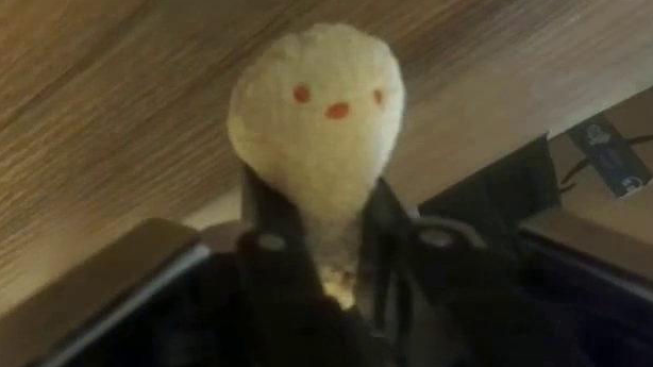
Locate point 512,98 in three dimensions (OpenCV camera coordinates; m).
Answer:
(0.062, -0.030, 0.280)

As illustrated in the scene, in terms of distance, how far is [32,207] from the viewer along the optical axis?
25.7cm

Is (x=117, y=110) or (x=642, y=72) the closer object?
(x=117, y=110)

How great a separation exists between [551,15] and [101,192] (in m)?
0.155

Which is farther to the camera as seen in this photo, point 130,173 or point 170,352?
point 130,173

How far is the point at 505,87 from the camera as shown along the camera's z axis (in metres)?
0.275

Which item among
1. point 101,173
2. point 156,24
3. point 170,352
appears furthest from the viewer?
point 101,173

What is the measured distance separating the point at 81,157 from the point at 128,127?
20 millimetres

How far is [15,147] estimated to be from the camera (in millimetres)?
232

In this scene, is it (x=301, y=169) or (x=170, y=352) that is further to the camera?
(x=301, y=169)

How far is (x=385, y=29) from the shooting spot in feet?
0.781

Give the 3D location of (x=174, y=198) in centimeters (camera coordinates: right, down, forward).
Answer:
(-5.4, 0.5, 27.4)

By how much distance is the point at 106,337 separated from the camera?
0.344 ft

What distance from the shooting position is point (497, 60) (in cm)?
26.3

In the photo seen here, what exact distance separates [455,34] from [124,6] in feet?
0.340

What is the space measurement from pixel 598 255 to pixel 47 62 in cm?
15.1

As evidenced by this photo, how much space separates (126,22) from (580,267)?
13.5 centimetres

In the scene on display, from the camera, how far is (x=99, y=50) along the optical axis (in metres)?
0.213

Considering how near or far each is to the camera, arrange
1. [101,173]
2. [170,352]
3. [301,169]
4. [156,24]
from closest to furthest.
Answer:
[170,352], [301,169], [156,24], [101,173]

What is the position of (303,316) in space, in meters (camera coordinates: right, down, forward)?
(-0.003, 0.017, 0.104)

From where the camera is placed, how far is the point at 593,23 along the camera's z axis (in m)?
0.262

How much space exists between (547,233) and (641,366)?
0.92 inches

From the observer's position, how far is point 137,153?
0.250 m
